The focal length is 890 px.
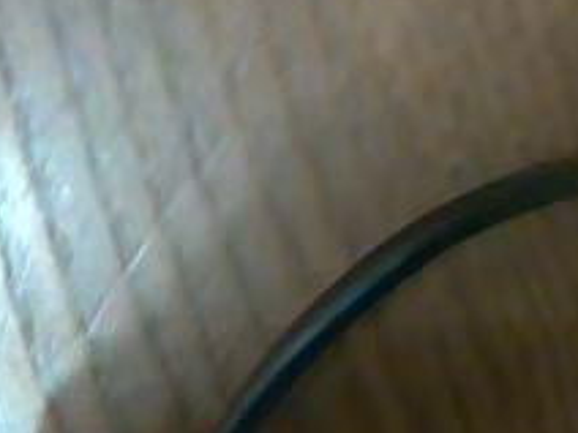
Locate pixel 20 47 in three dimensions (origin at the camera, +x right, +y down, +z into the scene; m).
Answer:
(-0.033, -0.021, 0.109)

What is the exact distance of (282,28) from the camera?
0.353ft

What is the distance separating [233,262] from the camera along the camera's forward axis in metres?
0.109

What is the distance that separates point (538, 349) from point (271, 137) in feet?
0.136

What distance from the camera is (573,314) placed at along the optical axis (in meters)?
0.108

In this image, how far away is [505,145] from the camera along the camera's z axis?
0.107 meters

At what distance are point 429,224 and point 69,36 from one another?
4.9 centimetres

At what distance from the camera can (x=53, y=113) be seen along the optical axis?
0.109 meters

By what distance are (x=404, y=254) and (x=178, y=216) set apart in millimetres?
28

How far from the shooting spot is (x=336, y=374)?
108 mm

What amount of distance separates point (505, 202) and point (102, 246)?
0.049 meters

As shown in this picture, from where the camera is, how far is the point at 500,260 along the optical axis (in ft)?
0.353

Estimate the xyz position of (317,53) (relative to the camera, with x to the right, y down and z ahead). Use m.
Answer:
(0.003, -0.019, 0.108)

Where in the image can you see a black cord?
(314,314)

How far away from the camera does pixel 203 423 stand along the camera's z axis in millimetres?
109
